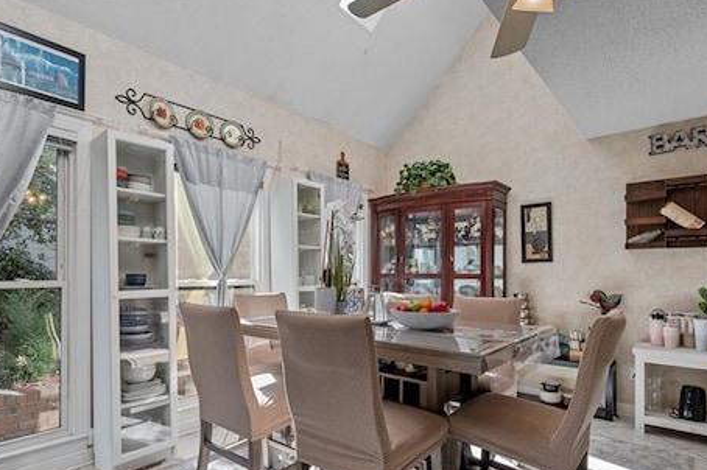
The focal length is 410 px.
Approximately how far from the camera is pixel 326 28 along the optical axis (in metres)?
3.47

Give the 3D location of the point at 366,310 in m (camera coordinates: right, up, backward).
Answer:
(0.06, -0.41, -2.17)

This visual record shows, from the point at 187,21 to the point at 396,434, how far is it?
9.40ft

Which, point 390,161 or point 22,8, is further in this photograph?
point 390,161

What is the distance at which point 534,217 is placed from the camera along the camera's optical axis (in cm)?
397

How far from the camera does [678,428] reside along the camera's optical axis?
2.87 meters

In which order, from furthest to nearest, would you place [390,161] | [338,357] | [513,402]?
[390,161], [513,402], [338,357]

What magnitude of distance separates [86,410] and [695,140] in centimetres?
463

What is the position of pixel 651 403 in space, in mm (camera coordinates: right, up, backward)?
(2248, -1296, -3180)

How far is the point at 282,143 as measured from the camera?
3.78 meters

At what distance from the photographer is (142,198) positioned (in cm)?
265

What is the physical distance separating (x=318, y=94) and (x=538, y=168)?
214cm

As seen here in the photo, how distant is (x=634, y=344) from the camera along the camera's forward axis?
3438mm

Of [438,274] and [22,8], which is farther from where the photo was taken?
[438,274]

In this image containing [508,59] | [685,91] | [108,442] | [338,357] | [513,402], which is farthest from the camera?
[508,59]

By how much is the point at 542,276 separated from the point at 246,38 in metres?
3.20

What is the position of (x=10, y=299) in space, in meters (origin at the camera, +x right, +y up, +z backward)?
(-1.95, -0.37, -2.19)

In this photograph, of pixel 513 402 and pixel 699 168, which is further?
pixel 699 168

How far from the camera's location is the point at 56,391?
2309mm

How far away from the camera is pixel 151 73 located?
113 inches

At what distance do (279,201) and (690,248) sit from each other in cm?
324

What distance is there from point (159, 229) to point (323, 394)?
6.05ft

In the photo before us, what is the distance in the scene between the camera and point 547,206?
3917mm
